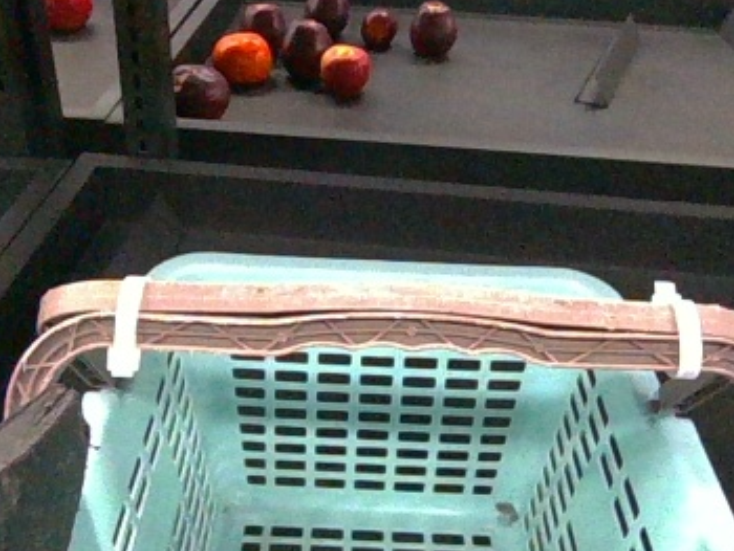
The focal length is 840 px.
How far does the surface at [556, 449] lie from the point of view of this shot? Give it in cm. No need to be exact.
About 54 cm.
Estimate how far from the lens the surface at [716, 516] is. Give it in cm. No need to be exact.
About 36 cm.
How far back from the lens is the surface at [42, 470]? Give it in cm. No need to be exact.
About 9 cm.
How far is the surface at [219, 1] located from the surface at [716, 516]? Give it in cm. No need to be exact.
About 125 cm.
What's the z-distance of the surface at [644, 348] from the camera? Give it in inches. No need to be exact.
About 12 in.
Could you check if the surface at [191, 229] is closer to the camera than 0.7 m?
Nope.
